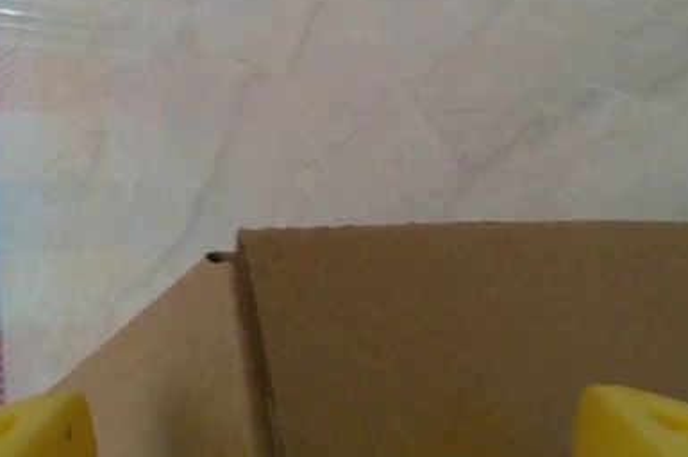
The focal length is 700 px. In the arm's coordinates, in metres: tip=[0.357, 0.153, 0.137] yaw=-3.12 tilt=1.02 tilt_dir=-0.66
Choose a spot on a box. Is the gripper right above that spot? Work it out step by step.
Box: at (342, 400)
Going straight down, the gripper lands at: (331, 425)
Error right in the picture ≈ 0.006 m
Error up in the picture ≈ 0.004 m
Picture right, in the arm's axes = (cos(yaw), sin(yaw)) = (cos(-3.12), sin(-3.12)) = (-1.000, -0.022)
Picture up, in the arm's axes = (-sin(yaw), cos(yaw)) = (0.022, -1.000)
Move = error right × picture right + error up × picture up = 0.006 × (-1.000, -0.022) + 0.004 × (0.022, -1.000) = (-0.006, -0.004) m
Target = tip + move = (0.357, 0.153) + (-0.006, -0.004) = (0.351, 0.149) m
Length of the move = √((-0.006)² + (-0.004)²) = 0.007 m
Lined up (within 0.02 m)? 0.007 < 0.02, so yes
